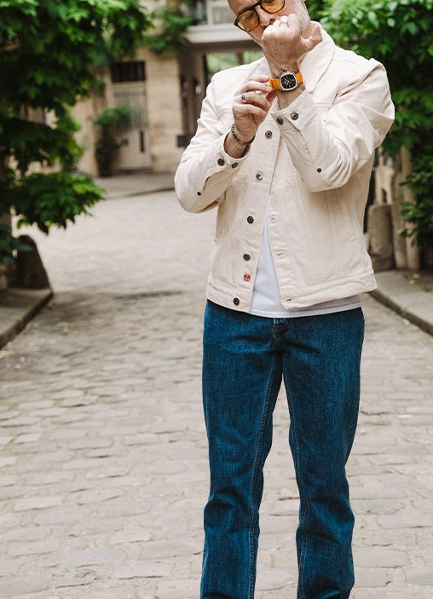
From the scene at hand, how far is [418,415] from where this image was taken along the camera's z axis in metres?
6.47

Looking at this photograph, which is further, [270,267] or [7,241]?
[7,241]

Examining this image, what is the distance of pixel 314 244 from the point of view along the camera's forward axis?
116 inches

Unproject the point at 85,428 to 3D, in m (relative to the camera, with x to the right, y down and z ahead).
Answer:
(-0.79, 0.78, 6.65)

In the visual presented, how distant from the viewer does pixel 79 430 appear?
260 inches

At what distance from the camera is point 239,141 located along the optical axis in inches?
111

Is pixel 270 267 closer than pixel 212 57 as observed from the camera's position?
Yes

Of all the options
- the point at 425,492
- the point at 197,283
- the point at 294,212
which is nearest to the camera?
the point at 294,212

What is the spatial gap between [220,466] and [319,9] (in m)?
11.6

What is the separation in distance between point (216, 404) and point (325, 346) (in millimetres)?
350

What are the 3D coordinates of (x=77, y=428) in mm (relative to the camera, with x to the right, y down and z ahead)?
(-847, 782, 6664)

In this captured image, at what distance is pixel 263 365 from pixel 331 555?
22.8 inches

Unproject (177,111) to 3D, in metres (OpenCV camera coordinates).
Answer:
(-1.25, -6.10, 35.50)

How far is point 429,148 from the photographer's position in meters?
11.1

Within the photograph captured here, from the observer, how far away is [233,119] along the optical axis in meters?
2.79

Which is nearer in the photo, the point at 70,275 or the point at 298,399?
the point at 298,399

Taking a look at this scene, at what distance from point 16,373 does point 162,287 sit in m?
4.64

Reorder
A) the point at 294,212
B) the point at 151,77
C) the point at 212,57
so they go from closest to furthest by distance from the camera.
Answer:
the point at 294,212 → the point at 151,77 → the point at 212,57

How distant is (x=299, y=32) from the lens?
269 cm

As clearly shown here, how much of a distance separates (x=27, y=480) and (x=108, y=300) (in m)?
6.80

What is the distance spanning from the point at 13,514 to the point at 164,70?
31574 millimetres

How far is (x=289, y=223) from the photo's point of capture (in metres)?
2.96

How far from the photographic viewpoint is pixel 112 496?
5250 mm
